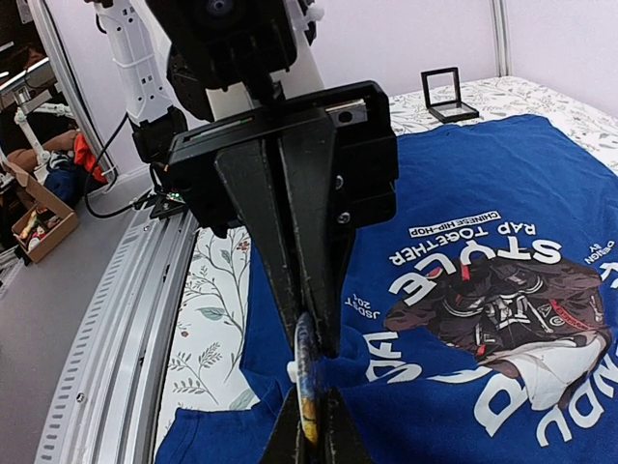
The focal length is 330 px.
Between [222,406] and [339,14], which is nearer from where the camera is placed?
[222,406]

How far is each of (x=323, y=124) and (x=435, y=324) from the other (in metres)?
0.167

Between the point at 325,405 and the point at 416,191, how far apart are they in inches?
12.08

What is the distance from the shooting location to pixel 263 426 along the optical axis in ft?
0.615

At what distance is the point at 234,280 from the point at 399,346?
17.3 centimetres

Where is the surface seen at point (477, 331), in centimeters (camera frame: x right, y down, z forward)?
(11.6, 7.0, 20.1)

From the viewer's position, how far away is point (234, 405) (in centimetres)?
20.7

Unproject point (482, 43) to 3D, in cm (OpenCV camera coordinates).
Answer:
(42.4, -46.1, 64.6)

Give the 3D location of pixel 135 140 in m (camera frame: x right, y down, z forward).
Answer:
(-0.270, -0.138, 0.447)

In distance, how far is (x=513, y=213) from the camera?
0.279 metres

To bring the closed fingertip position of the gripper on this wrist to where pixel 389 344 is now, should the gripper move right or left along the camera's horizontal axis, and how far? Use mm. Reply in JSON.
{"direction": "right", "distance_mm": 53}

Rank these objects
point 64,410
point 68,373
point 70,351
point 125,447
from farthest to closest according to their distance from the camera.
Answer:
point 70,351, point 68,373, point 64,410, point 125,447

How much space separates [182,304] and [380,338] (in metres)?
0.197

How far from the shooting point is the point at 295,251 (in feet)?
0.351

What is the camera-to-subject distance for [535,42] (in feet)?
1.732

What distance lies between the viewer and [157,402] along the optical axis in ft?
0.721

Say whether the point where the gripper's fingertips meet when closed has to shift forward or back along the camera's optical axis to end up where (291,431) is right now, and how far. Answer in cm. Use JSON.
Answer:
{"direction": "back", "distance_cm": 2.6}

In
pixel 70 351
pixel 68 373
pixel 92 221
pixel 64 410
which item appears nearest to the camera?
pixel 64 410

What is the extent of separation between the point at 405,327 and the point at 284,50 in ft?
0.641

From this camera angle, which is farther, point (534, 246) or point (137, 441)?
point (534, 246)

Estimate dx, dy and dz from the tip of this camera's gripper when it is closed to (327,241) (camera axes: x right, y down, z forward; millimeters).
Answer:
(4, -49, 13)

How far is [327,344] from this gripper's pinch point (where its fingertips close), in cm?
1.8

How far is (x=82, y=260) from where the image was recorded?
1.446 ft

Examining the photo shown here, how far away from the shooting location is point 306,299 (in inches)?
3.91

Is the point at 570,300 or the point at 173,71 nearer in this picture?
the point at 570,300

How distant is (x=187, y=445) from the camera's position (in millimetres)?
182

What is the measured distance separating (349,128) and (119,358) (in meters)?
0.290
